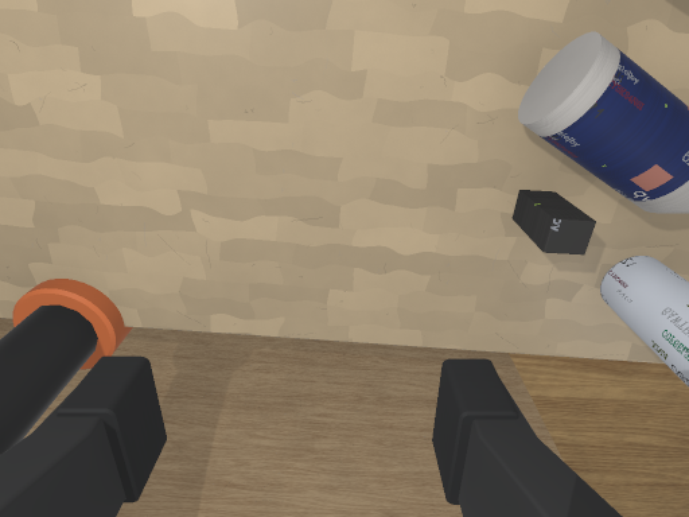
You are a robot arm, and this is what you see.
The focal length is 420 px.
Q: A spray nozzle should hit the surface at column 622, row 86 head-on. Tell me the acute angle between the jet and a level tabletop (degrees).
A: 67
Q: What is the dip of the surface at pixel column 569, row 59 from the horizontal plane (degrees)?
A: 90
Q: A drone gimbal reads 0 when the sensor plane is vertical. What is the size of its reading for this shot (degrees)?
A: 63
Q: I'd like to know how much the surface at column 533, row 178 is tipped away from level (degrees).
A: 0
